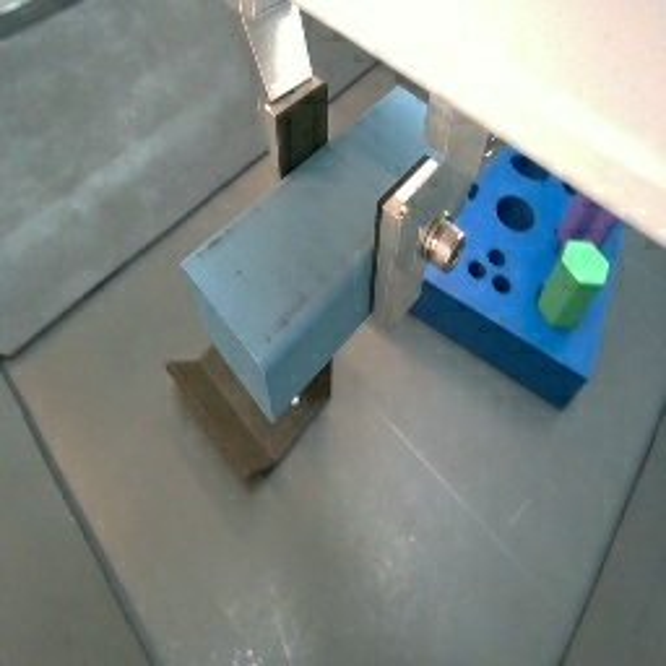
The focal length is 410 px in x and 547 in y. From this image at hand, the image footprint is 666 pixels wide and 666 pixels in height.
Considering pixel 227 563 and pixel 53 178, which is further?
pixel 53 178

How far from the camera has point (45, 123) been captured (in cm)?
43.2

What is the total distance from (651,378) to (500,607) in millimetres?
253

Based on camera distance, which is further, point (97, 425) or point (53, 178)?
point (53, 178)

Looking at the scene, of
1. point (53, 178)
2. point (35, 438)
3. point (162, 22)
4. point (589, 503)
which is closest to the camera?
point (589, 503)

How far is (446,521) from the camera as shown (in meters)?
0.359

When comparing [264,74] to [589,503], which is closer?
[264,74]

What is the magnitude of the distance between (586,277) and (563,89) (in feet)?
1.129

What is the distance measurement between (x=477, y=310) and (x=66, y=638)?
1.290ft

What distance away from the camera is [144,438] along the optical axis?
390 mm

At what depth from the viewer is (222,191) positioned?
0.533 meters

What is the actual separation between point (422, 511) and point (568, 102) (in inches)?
13.42

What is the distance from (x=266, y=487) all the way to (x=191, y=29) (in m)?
0.431

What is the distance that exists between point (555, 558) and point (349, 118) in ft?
1.600

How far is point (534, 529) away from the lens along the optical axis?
357mm

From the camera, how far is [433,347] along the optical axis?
0.435 meters

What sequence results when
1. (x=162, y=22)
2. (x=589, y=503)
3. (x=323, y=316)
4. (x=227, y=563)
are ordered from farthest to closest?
1. (x=162, y=22)
2. (x=589, y=503)
3. (x=227, y=563)
4. (x=323, y=316)

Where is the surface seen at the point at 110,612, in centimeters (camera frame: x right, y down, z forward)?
(-16.8, 16.4, 31.5)

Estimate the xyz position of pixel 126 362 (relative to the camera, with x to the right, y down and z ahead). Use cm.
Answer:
(-21.0, 2.4, 42.5)

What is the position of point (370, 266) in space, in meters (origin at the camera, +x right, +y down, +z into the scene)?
(0.014, -0.015, 0.122)

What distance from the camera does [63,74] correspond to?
43.9cm

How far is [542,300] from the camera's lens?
38.9cm

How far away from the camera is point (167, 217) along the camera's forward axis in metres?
0.497
